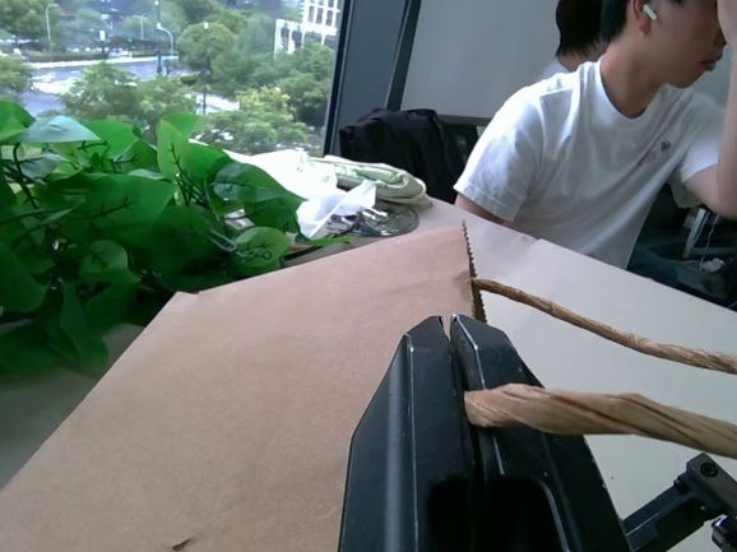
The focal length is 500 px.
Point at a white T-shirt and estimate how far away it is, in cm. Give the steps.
Location: (570, 171)
Opposite edges: (501, 109), (660, 188)
Apparent size = √((660 − 501)² + (188 − 109)²) = 178 px
Physical size ≈ 31.3 cm
Depth = focal length × physical size ÷ apparent size = 500 × 31.3 ÷ 178 = 87.9 cm
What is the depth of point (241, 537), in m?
0.11
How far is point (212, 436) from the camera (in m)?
0.14
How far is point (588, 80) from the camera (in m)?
0.83
